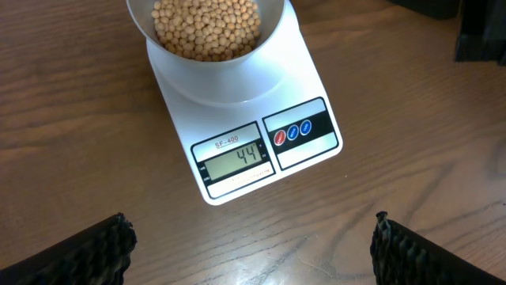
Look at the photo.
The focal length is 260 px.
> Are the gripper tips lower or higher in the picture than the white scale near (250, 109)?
lower
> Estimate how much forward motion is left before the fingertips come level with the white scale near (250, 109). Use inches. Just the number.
6.5
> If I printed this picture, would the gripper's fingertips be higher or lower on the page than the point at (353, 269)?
higher
